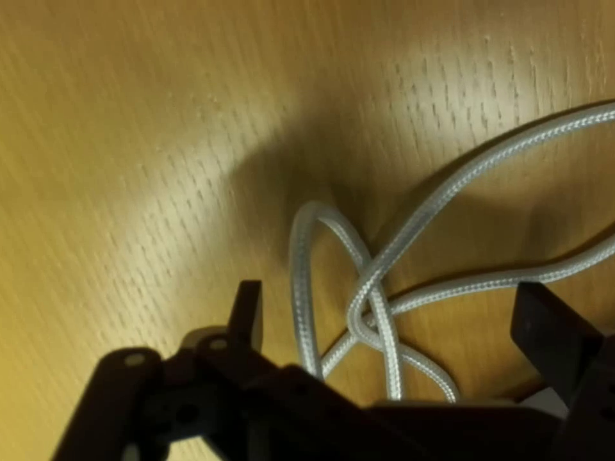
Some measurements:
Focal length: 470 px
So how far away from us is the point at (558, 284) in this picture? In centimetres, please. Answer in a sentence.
Measured from the camera, the point at (558, 284) is 19.1 centimetres away.
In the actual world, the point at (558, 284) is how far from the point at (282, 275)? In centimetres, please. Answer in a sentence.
Between the point at (558, 284) and the point at (282, 275), the distance is 11.2 centimetres.
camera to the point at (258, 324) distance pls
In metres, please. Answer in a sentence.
The distance from the camera to the point at (258, 324) is 0.141 metres.
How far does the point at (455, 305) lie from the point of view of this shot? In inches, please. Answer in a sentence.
The point at (455, 305) appears at a camera distance of 7.7 inches.
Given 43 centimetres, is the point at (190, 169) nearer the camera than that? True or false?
True.
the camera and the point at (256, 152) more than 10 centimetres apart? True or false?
True.
